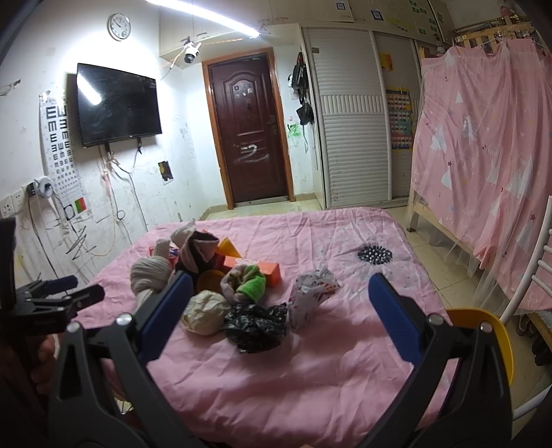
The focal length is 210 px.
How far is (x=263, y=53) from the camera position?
2046 mm

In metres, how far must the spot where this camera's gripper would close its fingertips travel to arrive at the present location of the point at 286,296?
0.127

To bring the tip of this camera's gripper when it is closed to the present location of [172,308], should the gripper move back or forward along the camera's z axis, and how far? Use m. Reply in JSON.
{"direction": "back", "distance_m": 0.050}

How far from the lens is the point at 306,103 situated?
1.834 meters

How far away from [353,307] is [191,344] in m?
0.177

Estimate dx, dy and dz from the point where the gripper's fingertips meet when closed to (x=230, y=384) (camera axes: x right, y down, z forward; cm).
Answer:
(-4.1, 10.0, 0.1)

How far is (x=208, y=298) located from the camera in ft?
0.667

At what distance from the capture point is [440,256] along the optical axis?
4.042 feet

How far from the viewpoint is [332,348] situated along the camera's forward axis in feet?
0.537

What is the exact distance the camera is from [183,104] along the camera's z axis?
2.166 metres

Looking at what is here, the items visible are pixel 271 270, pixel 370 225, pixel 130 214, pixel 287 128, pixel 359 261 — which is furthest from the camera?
pixel 287 128

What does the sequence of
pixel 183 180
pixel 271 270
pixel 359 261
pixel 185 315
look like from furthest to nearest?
pixel 183 180 → pixel 359 261 → pixel 271 270 → pixel 185 315

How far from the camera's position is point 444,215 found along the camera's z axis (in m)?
1.129

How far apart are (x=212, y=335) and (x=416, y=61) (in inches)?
110.98

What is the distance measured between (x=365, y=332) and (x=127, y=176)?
1.631 meters

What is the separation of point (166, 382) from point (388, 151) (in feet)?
7.651

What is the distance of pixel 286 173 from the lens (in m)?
2.641

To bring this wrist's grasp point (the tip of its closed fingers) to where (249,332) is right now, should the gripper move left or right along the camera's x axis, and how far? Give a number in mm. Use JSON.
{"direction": "left", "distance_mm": 26}

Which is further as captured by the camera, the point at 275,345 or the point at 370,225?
the point at 370,225

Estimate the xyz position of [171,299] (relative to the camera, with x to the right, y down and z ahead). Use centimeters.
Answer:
(-4.8, 3.7, 8.0)

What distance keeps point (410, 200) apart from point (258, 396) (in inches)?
72.91

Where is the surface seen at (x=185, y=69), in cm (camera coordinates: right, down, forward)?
(-122.4, -191.8, 205.8)

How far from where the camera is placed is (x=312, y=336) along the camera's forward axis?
0.178 m

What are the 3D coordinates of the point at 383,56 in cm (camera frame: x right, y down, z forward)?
(109.0, -170.0, 155.0)

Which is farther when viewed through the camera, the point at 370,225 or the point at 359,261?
the point at 370,225

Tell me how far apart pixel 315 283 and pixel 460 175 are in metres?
1.383

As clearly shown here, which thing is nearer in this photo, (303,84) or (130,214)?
(130,214)
